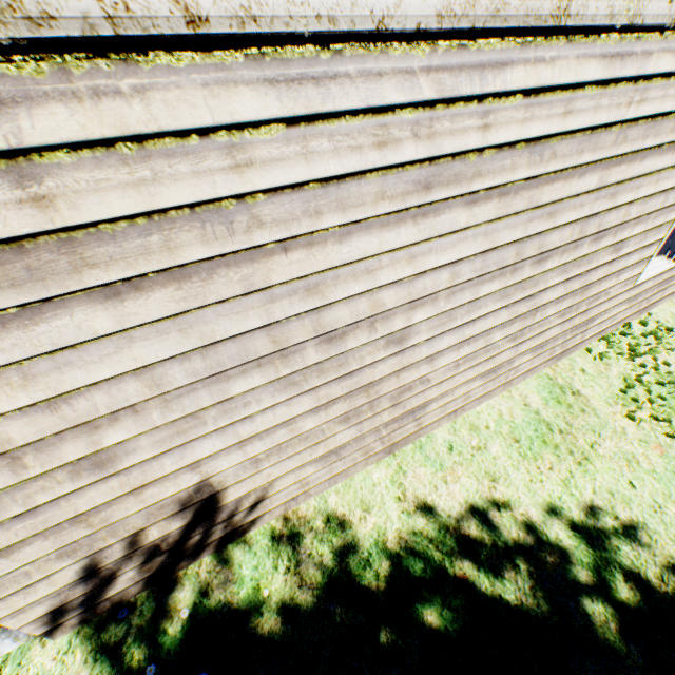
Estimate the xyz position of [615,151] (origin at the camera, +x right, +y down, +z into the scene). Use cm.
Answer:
(213, -143, 259)

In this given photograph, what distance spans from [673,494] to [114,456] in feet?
16.3

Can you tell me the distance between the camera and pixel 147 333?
160 centimetres

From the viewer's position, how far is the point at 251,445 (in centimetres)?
248

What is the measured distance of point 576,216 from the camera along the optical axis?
2.85 m

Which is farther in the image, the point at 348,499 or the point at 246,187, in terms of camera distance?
the point at 348,499

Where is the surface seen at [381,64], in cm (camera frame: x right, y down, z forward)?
(18, -115, 143)

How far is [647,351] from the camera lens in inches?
191

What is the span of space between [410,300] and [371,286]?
1.35 feet

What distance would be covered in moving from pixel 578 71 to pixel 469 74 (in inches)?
34.0

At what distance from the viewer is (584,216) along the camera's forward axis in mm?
2920

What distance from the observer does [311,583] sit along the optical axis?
9.59 ft

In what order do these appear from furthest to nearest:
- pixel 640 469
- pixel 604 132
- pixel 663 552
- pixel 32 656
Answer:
pixel 640 469 → pixel 663 552 → pixel 32 656 → pixel 604 132

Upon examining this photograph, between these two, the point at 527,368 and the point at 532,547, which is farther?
the point at 527,368

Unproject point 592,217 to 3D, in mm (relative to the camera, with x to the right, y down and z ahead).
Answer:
(2257, -1061, 2990)

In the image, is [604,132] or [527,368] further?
[527,368]

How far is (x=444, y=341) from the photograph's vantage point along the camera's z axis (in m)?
2.97

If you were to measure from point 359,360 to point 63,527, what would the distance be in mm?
2125

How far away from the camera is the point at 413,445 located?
3895 millimetres

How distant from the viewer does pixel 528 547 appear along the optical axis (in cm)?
308

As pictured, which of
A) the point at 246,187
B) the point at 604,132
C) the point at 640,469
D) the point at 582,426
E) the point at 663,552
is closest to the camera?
the point at 246,187

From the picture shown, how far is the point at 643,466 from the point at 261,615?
162 inches

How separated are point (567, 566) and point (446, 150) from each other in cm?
354
